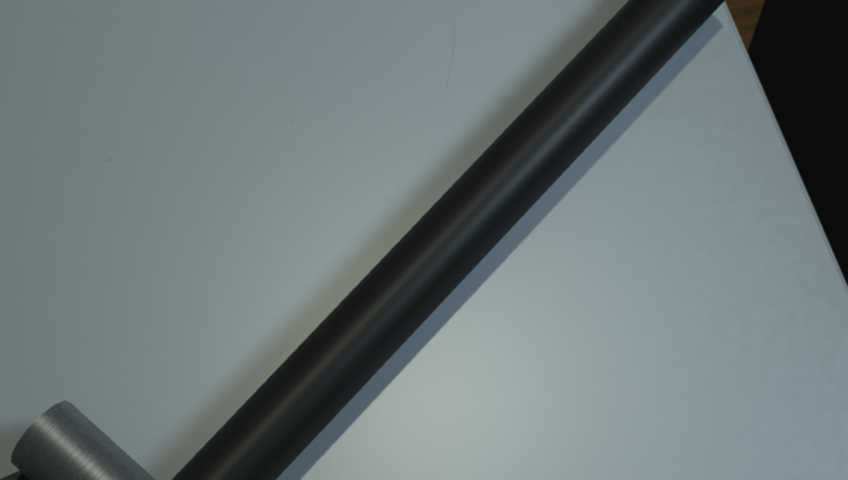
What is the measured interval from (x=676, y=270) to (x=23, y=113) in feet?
0.764

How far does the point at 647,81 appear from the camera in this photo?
2.496ft

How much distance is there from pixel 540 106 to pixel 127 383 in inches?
6.56

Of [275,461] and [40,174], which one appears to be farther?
[40,174]

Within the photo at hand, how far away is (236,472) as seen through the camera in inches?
27.63

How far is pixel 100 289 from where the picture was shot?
75.1cm

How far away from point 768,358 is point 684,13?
0.121 meters

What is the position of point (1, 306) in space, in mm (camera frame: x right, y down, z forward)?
(-143, 22, 749)

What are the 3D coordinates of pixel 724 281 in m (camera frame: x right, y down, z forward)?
(0.102, 0.014, 0.754)

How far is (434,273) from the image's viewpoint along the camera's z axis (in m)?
0.726

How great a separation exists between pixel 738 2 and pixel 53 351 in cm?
98.2

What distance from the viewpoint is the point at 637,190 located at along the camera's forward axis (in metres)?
0.765

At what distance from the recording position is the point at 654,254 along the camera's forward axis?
2.483 feet

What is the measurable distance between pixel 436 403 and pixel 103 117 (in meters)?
0.155

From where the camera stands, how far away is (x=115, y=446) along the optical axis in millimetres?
710

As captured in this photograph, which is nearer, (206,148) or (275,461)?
(275,461)

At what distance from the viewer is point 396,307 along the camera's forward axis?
0.722 meters

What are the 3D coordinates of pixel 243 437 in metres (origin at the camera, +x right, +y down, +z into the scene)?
(-0.057, 0.063, 0.705)

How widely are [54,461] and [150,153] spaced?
0.122m

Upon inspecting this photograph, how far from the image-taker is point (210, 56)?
30.75 inches
